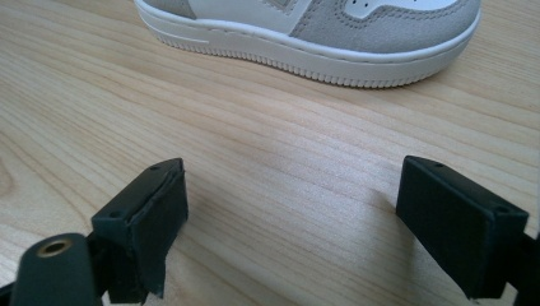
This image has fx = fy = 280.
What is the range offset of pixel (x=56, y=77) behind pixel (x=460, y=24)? 0.8 in.
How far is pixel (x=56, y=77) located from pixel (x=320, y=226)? 5.8 in.
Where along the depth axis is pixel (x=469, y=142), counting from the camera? 4.8 in.
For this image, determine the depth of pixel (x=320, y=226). 4.1 in.
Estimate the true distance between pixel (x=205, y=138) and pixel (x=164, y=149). 0.7 in.
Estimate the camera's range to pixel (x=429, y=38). 4.5 in.
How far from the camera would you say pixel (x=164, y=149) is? 4.7 in.
